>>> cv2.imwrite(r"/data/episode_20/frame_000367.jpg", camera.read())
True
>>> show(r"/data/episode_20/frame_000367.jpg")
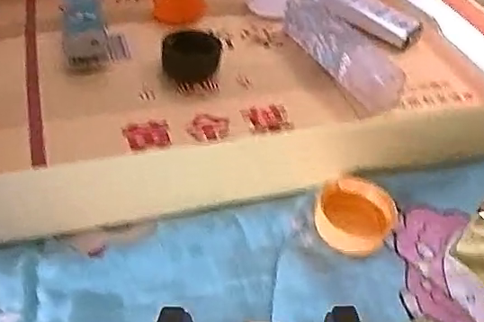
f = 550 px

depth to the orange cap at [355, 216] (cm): 21.3
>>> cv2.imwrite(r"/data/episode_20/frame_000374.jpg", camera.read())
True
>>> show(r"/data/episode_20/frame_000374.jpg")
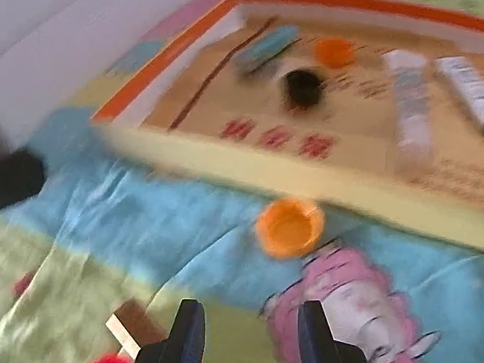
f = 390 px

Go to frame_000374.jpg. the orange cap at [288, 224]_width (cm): 3.5
